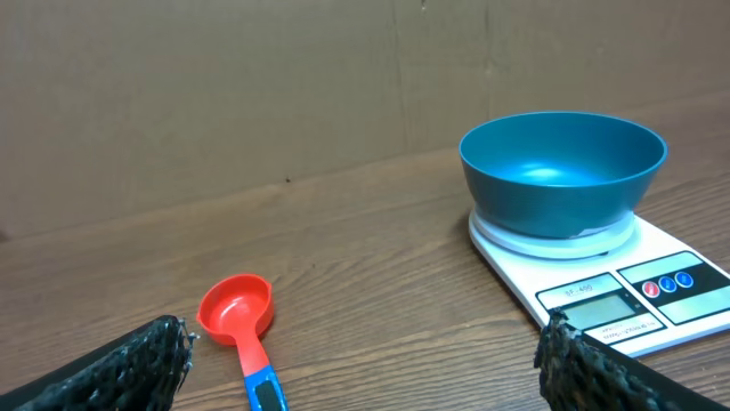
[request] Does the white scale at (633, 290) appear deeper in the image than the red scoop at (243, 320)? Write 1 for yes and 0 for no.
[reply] 0
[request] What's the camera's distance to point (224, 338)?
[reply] 31 cm.
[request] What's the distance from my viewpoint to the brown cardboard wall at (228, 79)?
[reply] Close to 53 cm.
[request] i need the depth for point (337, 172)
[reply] The camera is 61 cm from point (337, 172).
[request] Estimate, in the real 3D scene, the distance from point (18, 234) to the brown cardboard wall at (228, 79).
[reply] approx 42 cm
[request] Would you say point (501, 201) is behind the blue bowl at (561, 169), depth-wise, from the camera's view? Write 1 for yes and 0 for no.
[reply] 0
